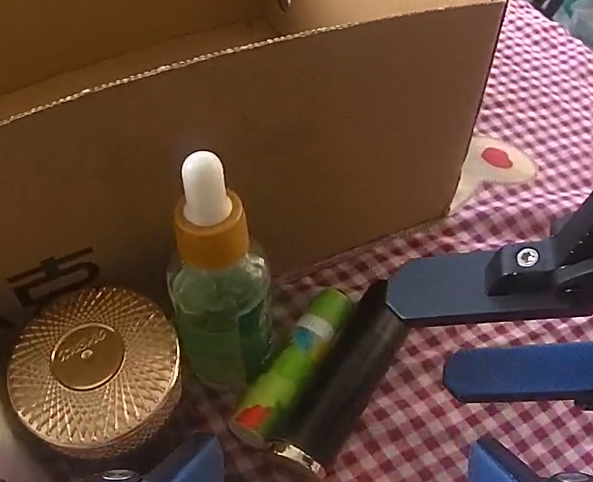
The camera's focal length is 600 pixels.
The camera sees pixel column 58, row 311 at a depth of 178 mm.
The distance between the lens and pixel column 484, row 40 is 191 mm.
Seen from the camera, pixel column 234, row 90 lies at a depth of 163 mm.
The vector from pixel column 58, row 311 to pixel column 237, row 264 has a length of 61 mm.
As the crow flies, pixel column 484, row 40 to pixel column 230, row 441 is 160 mm.
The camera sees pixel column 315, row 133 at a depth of 189 mm.
